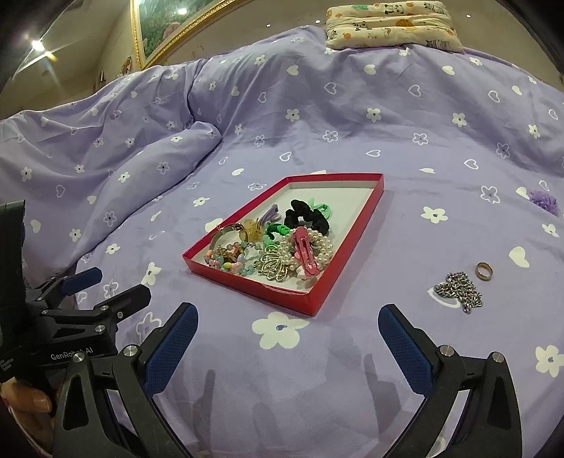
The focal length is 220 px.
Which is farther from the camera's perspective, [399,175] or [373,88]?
[373,88]

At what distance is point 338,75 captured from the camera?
47.0 cm

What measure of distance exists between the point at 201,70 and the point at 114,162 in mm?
569

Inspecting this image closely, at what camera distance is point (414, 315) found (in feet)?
0.49

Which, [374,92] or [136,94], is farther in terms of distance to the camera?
[136,94]

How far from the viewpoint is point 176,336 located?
84mm

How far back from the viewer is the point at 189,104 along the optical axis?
0.76 m

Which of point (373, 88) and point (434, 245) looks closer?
point (434, 245)

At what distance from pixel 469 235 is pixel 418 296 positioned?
136 millimetres

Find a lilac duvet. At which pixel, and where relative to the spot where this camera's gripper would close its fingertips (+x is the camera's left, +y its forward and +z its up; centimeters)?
[352, 123], offset (-17.8, 37.8, 35.7)

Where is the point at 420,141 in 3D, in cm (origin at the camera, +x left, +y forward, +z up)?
(-33.4, 42.6, 25.2)

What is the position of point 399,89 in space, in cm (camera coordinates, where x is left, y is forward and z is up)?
(-30.8, 42.4, 41.6)

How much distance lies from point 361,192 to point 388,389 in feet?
1.06

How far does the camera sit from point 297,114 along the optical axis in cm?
56.6

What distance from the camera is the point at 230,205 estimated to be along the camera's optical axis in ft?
1.43

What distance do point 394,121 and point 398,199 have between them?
311 mm

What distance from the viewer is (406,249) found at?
22.2 cm

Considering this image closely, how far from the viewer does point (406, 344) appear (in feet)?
0.25

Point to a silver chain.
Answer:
(458, 290)

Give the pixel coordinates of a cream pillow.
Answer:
[391,23]
